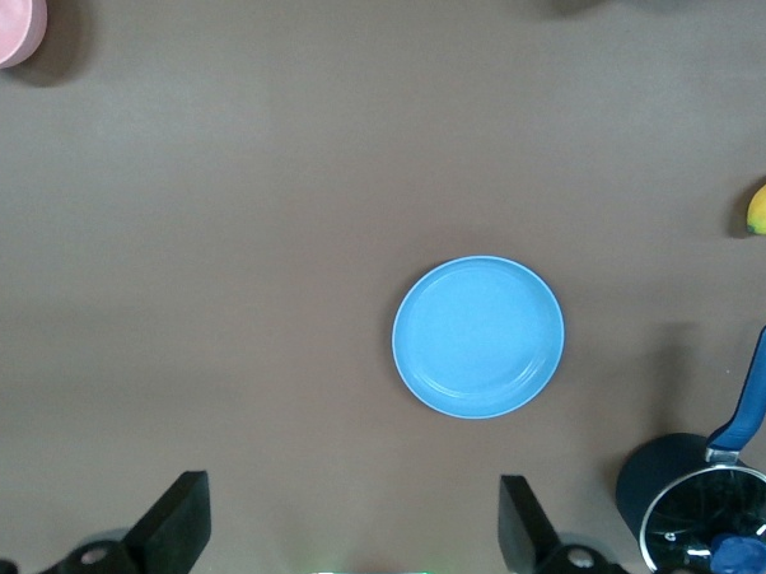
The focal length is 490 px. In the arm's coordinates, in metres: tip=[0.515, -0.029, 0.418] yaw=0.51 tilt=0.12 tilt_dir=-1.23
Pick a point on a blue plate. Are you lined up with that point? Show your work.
Blue plate: pixel (480, 323)
Going straight down, the gripper lands at: (385, 274)
Offset right in the picture ~ 0.111 m
Offset up in the picture ~ -0.059 m
Picture right, in the arm's axes = (cos(yaw), sin(yaw)) = (cos(0.51), sin(0.51)) = (0.873, 0.488)
Picture up, in the arm's axes = (-sin(yaw), cos(yaw)) = (-0.488, 0.873)
Move = offset right * picture right + offset up * picture up = 0.111 * (0.873, 0.488) + (-0.059) * (-0.488, 0.873) = (0.126, 0.003) m
Target = tip + move = (0.515, -0.029) + (0.126, 0.003) = (0.641, -0.026) m
Length of the move = sqrt(0.126**2 + 0.003**2) = 0.126 m
Lined up (within 0.02 m)? 0.126 >= 0.02, so no
